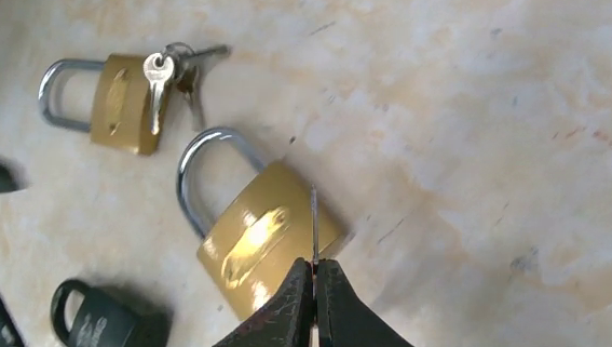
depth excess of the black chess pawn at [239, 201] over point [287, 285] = not in view
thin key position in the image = [313, 219]
